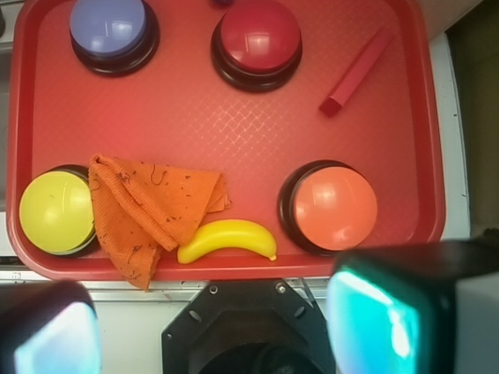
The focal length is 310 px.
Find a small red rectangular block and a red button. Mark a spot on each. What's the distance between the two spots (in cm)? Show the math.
Small red rectangular block: at (357, 70), depth ≈ 28.0 cm
Red button: at (258, 37), depth ≈ 27.0 cm
Difference across the image ≈ 9.7 cm
Depth difference = 28.0 − 27.0 = 1.0 cm
Total distance = √(difference across the image² + depth difference²) = √(9.7² + 1.0²) = 9.8 cm
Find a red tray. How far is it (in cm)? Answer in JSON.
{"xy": [212, 118], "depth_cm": 30.0}
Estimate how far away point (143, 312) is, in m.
0.287
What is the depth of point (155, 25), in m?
0.299
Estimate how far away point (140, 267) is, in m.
0.253
